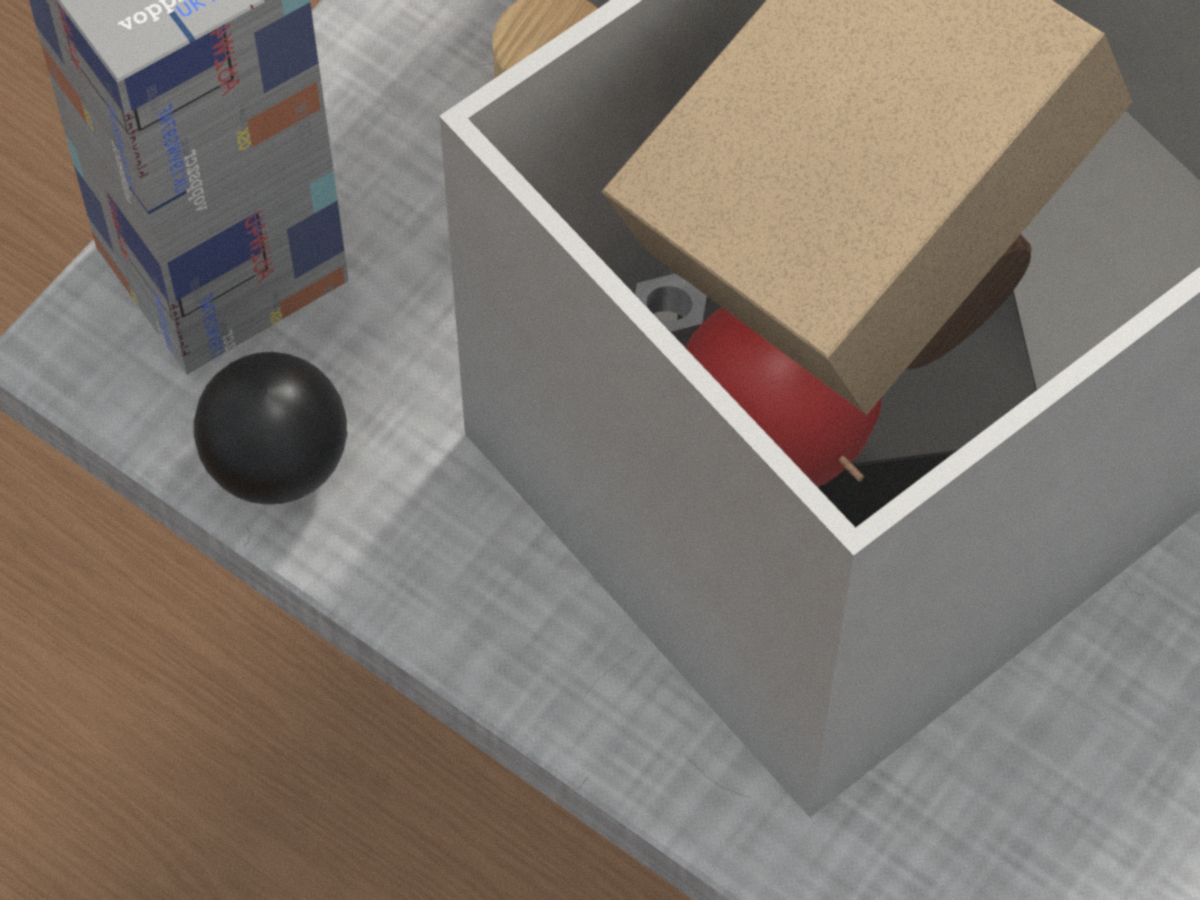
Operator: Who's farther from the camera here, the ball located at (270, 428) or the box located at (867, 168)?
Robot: The ball
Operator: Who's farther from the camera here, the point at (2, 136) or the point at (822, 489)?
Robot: The point at (2, 136)
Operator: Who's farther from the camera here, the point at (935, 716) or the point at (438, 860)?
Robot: The point at (438, 860)
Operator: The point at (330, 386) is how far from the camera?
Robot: 1182 millimetres
